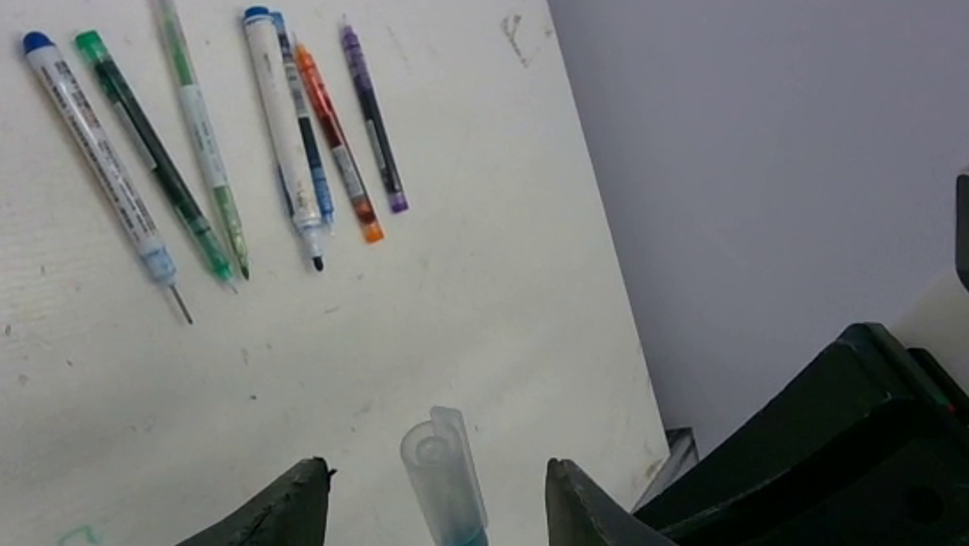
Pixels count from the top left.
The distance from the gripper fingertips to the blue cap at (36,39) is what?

About 24.8 centimetres

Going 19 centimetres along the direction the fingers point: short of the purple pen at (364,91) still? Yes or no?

Yes

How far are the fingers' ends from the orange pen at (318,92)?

About 30.2 centimetres

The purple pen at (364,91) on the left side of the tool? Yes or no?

Yes

